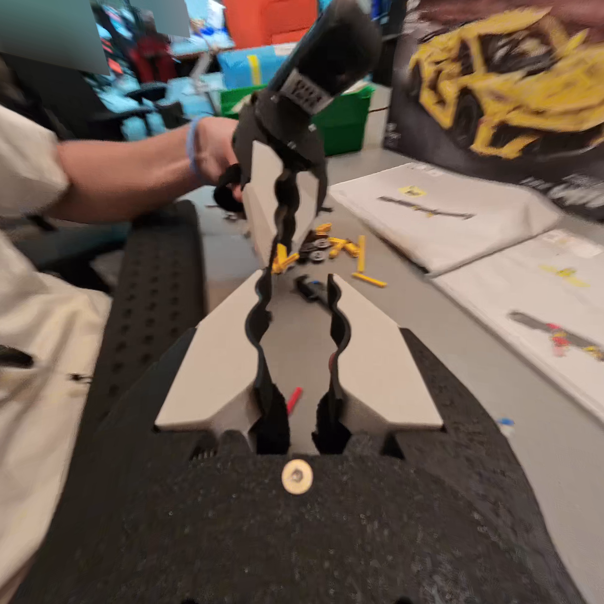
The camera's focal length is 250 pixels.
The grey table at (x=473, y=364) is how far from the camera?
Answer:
The range from the camera to the grey table at (x=473, y=364) is 21.5 centimeters.
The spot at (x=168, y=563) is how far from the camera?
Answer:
The range from the camera to the spot at (x=168, y=563) is 4.0 centimeters.
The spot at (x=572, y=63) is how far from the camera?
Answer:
The range from the camera to the spot at (x=572, y=63) is 28.4 centimeters.
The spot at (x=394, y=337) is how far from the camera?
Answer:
The range from the camera to the spot at (x=394, y=337) is 9.0 centimeters.
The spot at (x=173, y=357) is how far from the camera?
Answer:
The range from the camera to the spot at (x=173, y=357) is 8.2 centimeters.
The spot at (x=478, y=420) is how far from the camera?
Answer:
The range from the camera to the spot at (x=478, y=420) is 6.4 centimeters.
